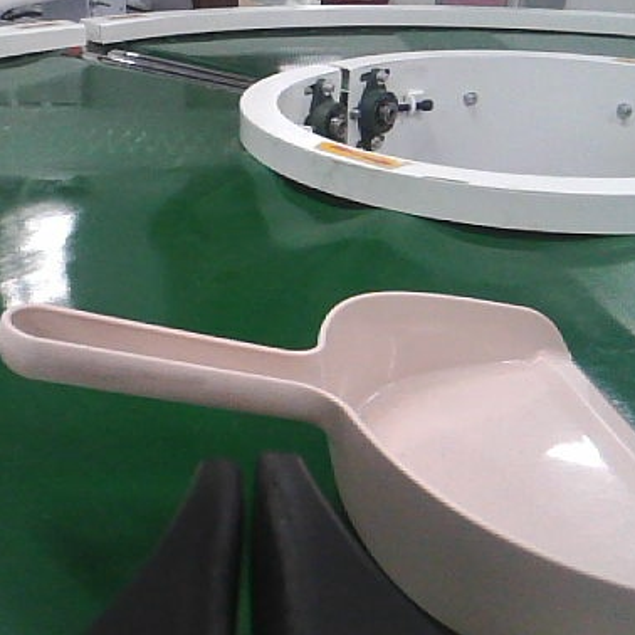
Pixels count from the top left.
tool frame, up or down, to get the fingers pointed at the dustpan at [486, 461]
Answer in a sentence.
In the end effector's frame, pointing straight at the dustpan at [486, 461] requires the gripper to move down.
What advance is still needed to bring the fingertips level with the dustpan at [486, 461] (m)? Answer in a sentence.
Along the gripper's pointing direction, the dustpan at [486, 461] lies ahead of the fingertips by 0.219 m.
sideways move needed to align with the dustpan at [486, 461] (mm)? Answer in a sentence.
To be in line with the dustpan at [486, 461], the fingertips should slide 113 mm right.
